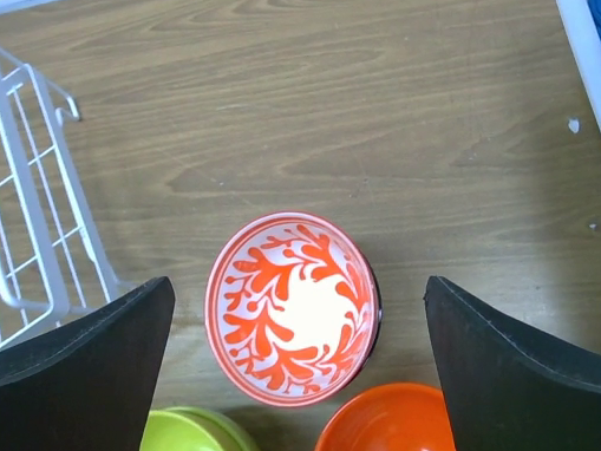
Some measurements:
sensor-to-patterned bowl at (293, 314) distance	31.9 cm
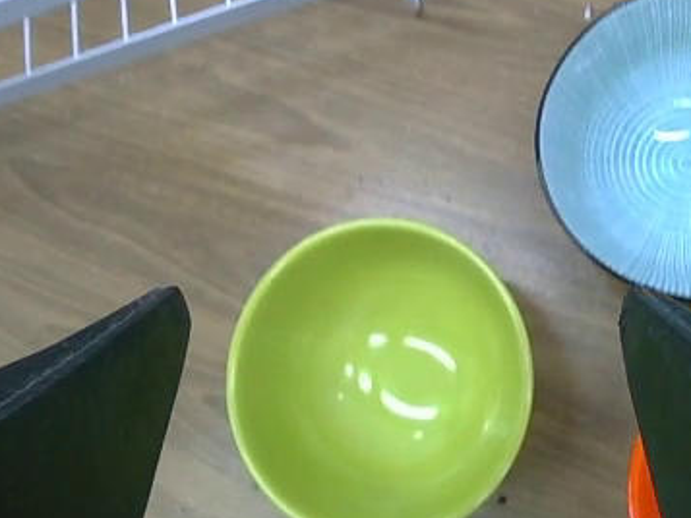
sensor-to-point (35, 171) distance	41.5 cm
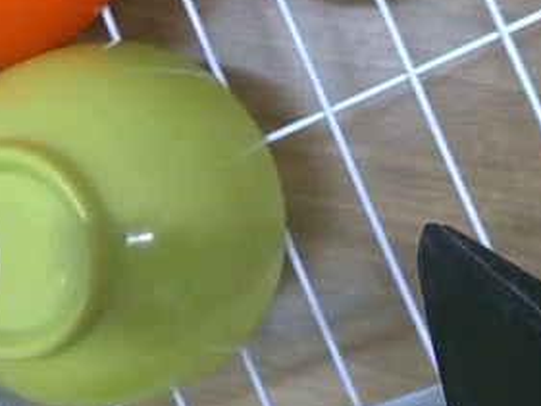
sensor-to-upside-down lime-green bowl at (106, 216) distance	17.7 cm
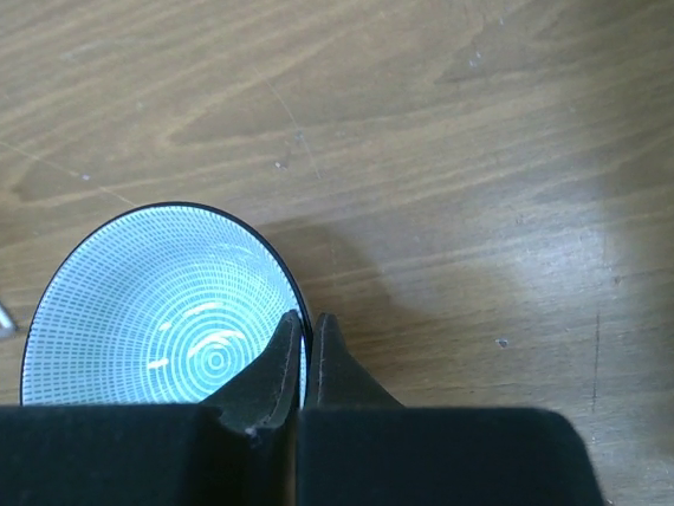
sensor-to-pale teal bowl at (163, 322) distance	18.7 cm
